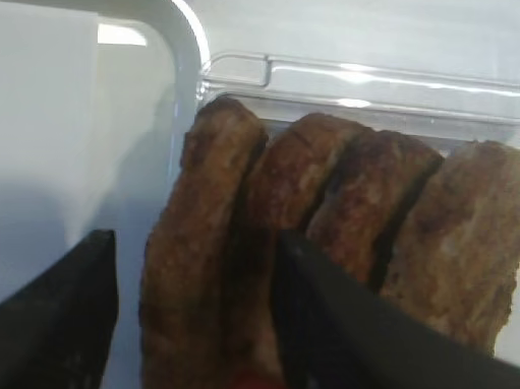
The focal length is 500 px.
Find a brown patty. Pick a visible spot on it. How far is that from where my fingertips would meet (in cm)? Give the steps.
Where the fingertips would meet: at (195, 267), depth ≈ 12.2 cm
Brown patty: at (383, 171), depth ≈ 13.5 cm
Forward = object depth − fingertip depth = 13.5 − 12.2 = 1.3 cm
Right of the fingertips ≈ 5.1 cm
Down from the fingertips ≈ -2.4 cm
Straight-line distance = √(forward² + right² + down²) = √(1.3² + 5.1² + (-2.4)²) = 5.8 cm
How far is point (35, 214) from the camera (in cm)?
19.5
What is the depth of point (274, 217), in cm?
13.0
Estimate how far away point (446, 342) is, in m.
0.071
